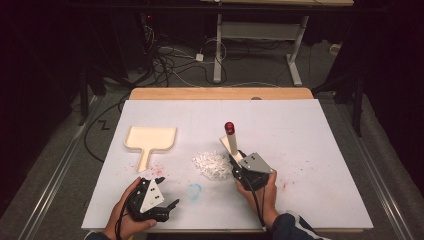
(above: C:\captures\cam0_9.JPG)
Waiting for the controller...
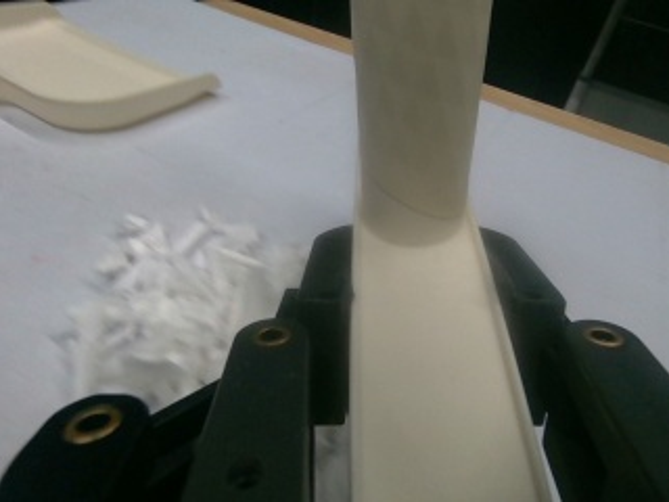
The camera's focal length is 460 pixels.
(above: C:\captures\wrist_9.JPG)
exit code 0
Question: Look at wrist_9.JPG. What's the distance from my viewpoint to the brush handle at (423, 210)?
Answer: 9.4 cm

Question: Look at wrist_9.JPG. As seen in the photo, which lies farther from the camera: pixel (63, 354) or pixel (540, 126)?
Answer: pixel (540, 126)

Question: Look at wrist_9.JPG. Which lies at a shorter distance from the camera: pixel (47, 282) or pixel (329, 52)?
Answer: pixel (47, 282)

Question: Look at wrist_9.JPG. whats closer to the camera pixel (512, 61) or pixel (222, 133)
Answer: pixel (222, 133)

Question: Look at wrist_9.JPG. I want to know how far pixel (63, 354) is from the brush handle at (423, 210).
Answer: 13.3 cm

